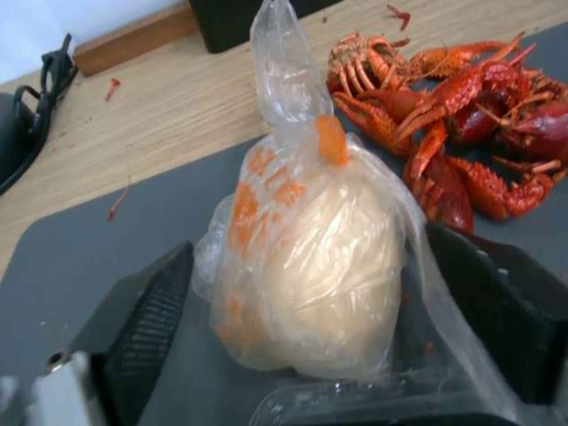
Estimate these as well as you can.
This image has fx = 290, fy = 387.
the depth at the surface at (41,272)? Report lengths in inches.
around 9.2 inches
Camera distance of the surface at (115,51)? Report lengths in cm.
around 37.4 centimetres
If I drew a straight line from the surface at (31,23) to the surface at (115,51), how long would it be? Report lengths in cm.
around 9.8 centimetres
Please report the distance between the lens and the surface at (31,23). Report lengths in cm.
around 35.8 centimetres
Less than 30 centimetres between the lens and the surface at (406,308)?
yep
